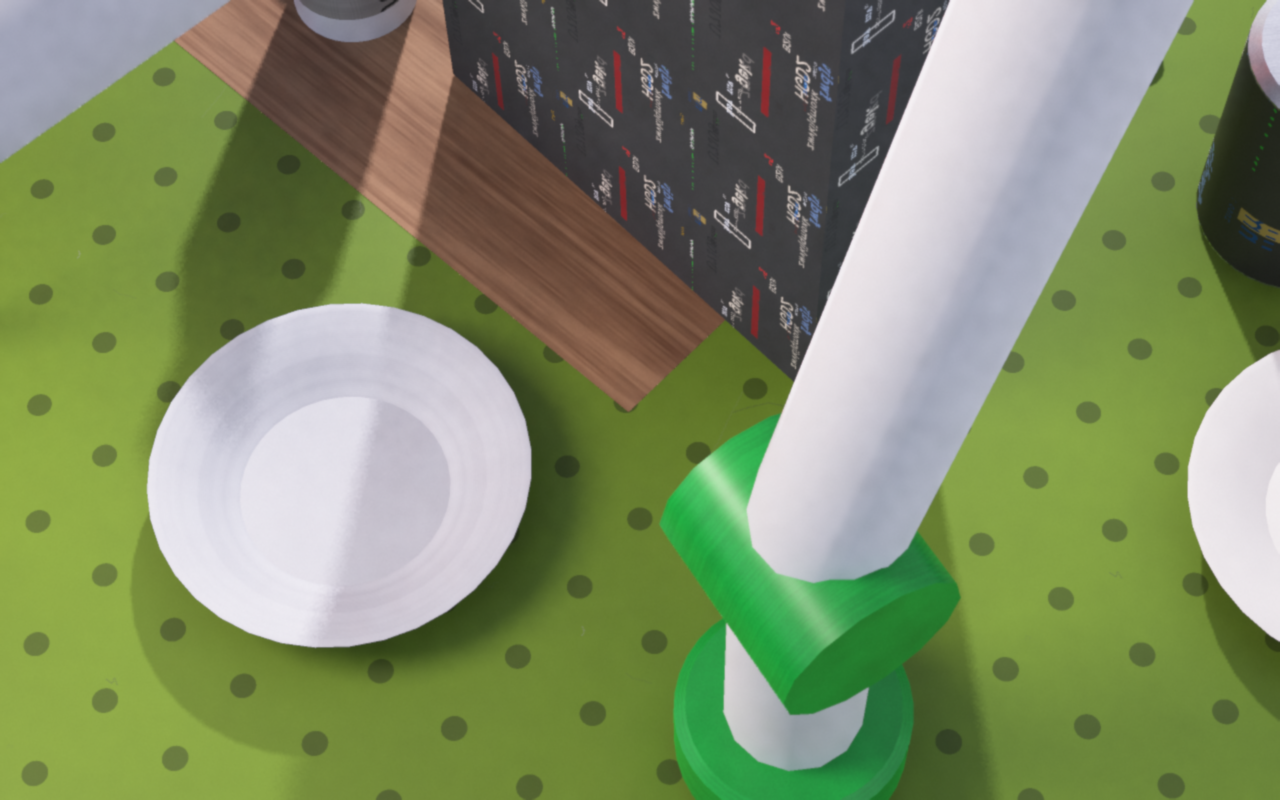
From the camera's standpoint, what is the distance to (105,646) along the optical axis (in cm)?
87.9

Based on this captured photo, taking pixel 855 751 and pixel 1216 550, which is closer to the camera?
pixel 855 751

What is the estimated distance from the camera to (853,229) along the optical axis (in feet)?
2.744

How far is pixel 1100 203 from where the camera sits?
0.961 meters

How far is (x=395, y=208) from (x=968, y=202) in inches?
17.57

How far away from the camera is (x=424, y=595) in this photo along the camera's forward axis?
86.9cm

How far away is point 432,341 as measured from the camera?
91.6 centimetres

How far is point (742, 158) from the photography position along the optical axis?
2.728ft

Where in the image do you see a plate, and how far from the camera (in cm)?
(339, 475), 90.6 cm

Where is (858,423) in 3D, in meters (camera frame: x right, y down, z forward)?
(0.057, 0.006, 0.629)

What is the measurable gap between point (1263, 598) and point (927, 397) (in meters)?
0.300

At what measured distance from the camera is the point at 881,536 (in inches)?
26.35

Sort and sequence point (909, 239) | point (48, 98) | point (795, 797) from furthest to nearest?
point (795, 797), point (909, 239), point (48, 98)

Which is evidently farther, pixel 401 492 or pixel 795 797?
pixel 401 492

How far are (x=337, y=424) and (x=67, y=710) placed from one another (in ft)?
0.476

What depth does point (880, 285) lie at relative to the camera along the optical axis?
59.3cm

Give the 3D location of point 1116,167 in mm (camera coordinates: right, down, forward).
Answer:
(191, -93, 969)

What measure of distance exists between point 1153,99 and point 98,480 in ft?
1.466
